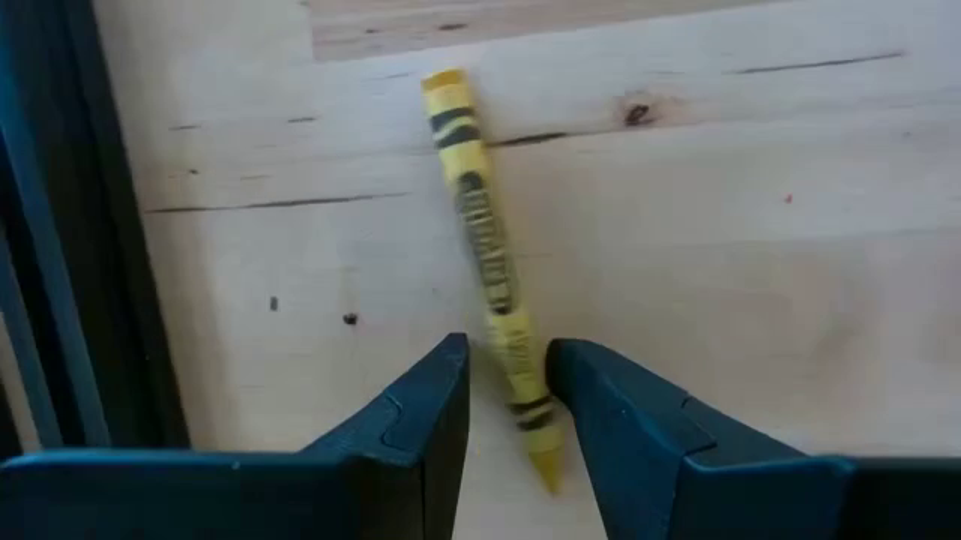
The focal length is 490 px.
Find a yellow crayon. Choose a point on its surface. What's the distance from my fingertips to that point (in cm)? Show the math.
Where the fingertips would meet: at (528, 359), depth: about 11.0 cm
Yellow crayon: at (488, 270), depth: about 9.1 cm
Ahead = object depth - fingertip depth = 9.1 - 11.0 = -1.9 cm
Right of the fingertips: about -0.9 cm
Down from the fingertips: about -2.0 cm
Total distance = sqrt(ahead^2 + right^2 + down^2) = sqrt((-1.9)^2 + (-0.9)^2 + (-2.0)^2) = 2.9 cm
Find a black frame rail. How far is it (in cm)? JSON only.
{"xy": [60, 225], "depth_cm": 9.7}
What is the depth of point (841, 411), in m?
0.091
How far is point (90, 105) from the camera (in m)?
0.099
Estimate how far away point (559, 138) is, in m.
0.088
